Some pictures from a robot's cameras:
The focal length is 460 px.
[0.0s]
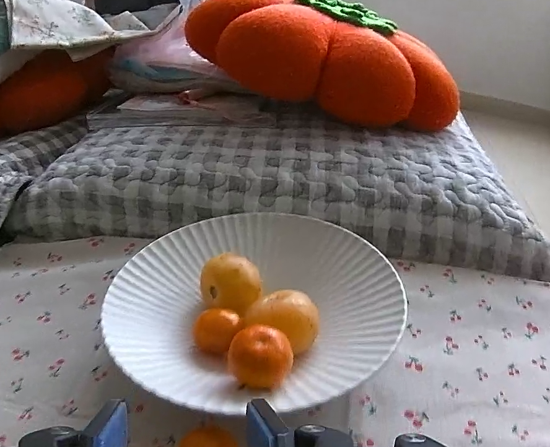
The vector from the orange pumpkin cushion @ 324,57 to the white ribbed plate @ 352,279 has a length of 26.3 cm.
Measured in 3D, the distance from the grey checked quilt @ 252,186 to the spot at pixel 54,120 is 37.7 cm.
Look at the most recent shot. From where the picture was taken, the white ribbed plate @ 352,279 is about 34.7 cm away.
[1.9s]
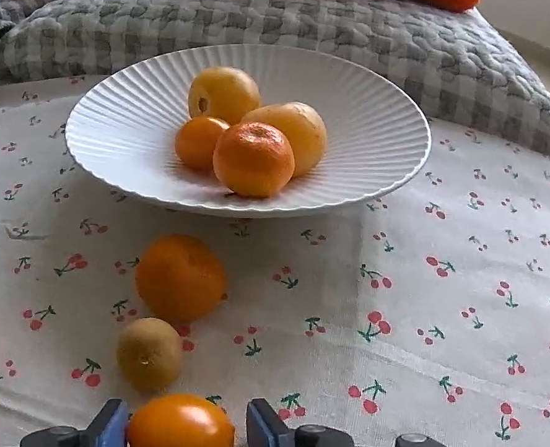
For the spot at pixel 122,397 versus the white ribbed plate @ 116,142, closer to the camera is the spot at pixel 122,397.
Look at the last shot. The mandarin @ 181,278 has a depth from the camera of 18.3 cm.
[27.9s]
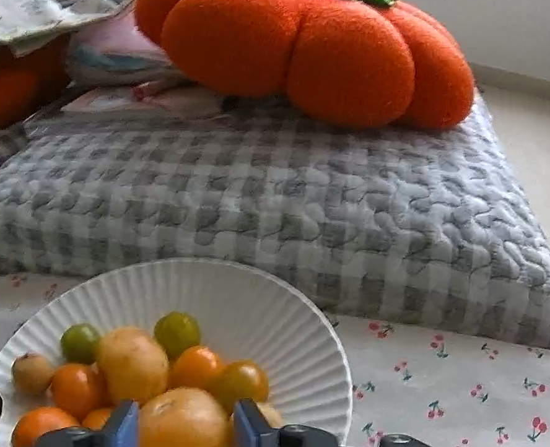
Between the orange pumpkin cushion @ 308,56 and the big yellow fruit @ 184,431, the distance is 29.9 cm.
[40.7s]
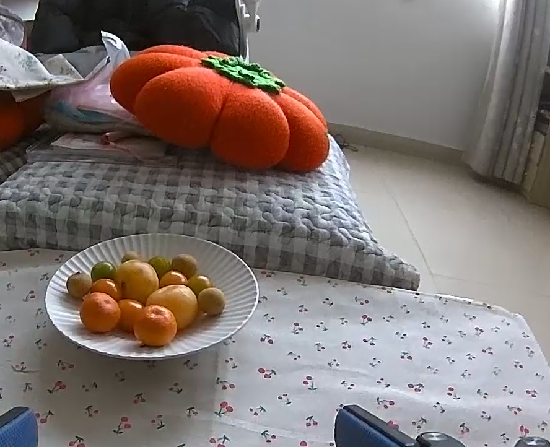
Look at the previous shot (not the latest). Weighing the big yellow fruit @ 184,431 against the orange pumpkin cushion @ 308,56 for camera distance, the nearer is the big yellow fruit.
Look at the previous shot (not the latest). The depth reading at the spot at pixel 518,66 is 193.6 cm.
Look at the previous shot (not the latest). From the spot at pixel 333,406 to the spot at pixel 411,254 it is 13.2 cm.
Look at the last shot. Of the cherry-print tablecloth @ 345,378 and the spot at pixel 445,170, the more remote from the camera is the spot at pixel 445,170.
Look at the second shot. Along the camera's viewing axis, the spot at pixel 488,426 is 17.0 cm out.
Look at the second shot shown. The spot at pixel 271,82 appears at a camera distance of 33.3 cm.
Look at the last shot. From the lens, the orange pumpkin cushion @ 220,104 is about 63.9 cm away.
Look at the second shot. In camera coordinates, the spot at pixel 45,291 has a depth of 20.4 cm.
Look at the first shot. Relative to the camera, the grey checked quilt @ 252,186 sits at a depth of 43.8 cm.
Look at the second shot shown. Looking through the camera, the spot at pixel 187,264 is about 18.5 cm away.
